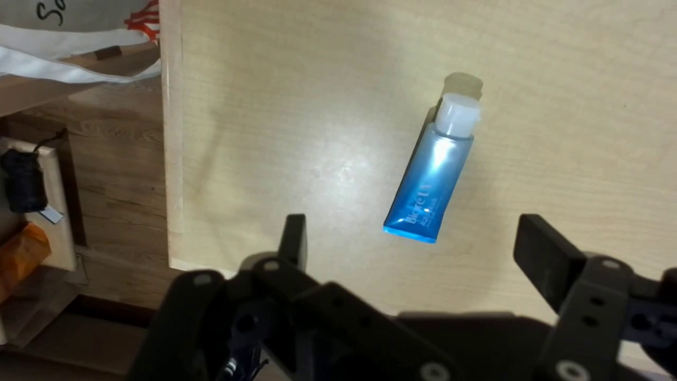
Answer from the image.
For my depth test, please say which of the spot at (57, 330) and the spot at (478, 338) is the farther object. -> The spot at (57, 330)
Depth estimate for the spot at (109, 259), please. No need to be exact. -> 1.56 m
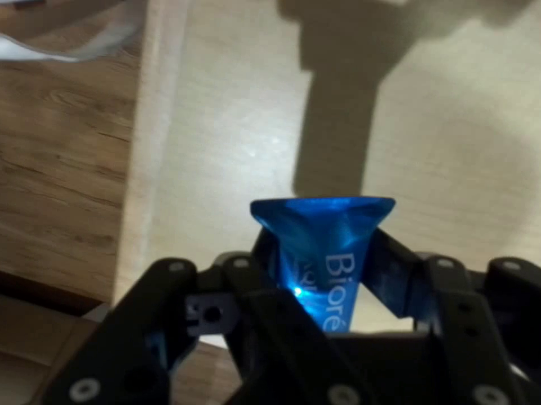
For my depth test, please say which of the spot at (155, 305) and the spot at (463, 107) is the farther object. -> The spot at (463, 107)
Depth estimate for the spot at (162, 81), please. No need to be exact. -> 0.22 m
